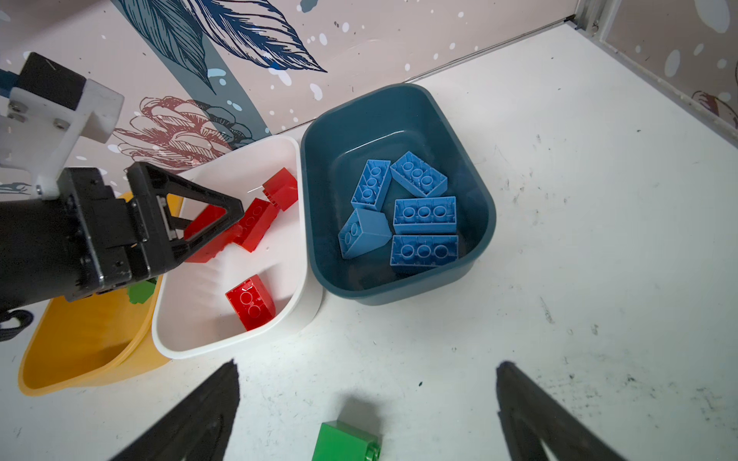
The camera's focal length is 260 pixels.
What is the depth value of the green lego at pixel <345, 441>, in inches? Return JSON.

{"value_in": 7}

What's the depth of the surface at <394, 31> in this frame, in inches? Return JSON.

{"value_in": 16}

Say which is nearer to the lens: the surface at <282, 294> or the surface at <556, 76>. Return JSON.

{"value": "surface at <282, 294>"}

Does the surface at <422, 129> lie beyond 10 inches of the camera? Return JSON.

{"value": true}

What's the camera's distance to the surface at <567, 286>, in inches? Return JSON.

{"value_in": 9}

